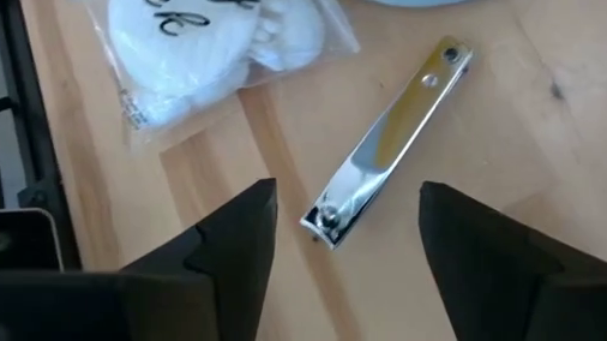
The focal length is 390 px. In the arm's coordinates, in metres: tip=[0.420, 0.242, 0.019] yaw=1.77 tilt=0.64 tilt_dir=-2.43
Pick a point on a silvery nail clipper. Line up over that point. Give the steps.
Silvery nail clipper: at (389, 159)
Where the gripper would land: (363, 194)
Gap right in the image ≈ 0.008 m
Gap up in the image ≈ 0.012 m
Image right, in the arm's axes = (cos(yaw), sin(yaw)) = (cos(1.77), sin(1.77)) = (-0.198, 0.980)
Image up, in the arm's axes = (-sin(yaw), cos(yaw)) = (-0.980, -0.198)
Move = gap right × image right + gap up × image up = 0.008 × (-0.198, 0.980) + 0.012 × (-0.980, -0.198) = (-0.013, 0.005) m
New position = tip + move = (0.420, 0.242) + (-0.013, 0.005) = (0.407, 0.247) m
Distance to move = √((-0.013)² + 0.005²) = 0.014 m
Already lined up (within 0.02 m)? 0.014 < 0.02, so yes
